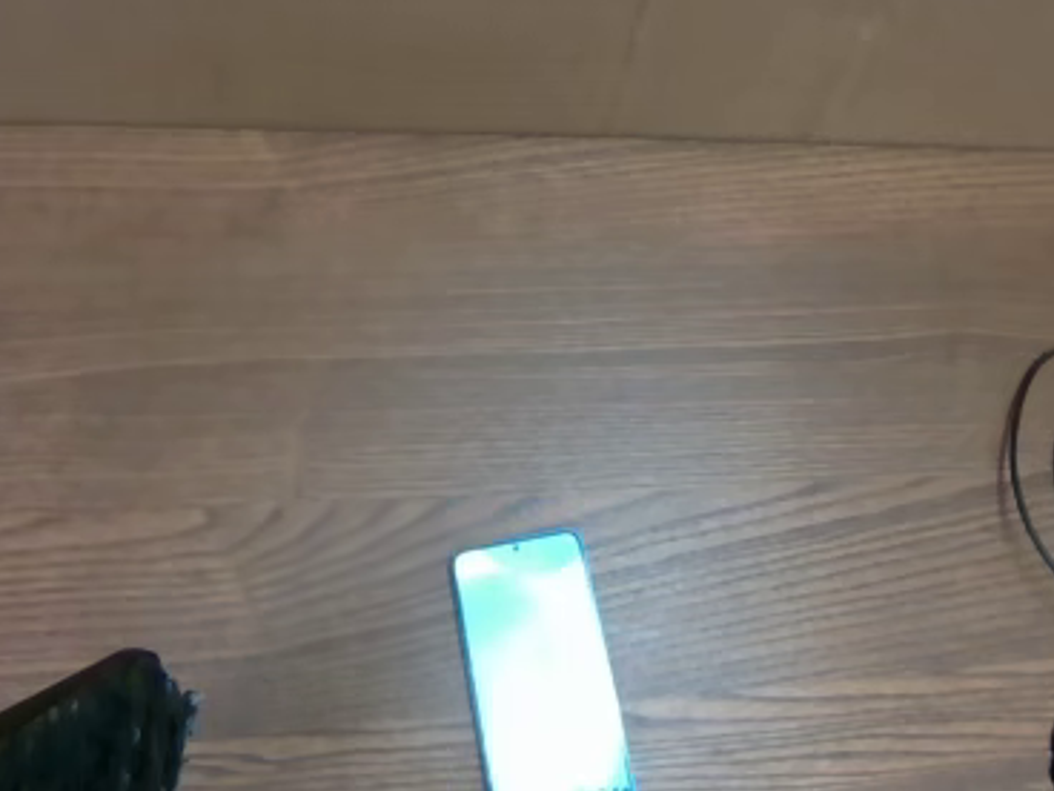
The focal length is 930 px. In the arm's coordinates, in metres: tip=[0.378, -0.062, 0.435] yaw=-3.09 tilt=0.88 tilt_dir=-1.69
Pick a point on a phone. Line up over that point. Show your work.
Phone: at (537, 663)
Going straight down, the gripper lands at: (458, 757)
Error right in the picture: about 0.039 m
Error up in the picture: about 0.049 m
Picture right, in the arm's axes = (cos(yaw), sin(yaw)) = (cos(-3.09), sin(-3.09)) = (-0.999, -0.052)
Picture up, in the arm's axes = (-sin(yaw), cos(yaw)) = (0.052, -0.999)
Move = error right * picture right + error up * picture up = 0.039 * (-0.999, -0.052) + 0.049 * (0.052, -0.999) = (-0.036, -0.051) m
New position = tip + move = (0.378, -0.062) + (-0.036, -0.051) = (0.342, -0.113) m
Distance to move = sqrt((-0.036)^2 + (-0.051)^2) = 0.062 m
Already lined up (within 0.02 m)? 0.062 >= 0.02, so no
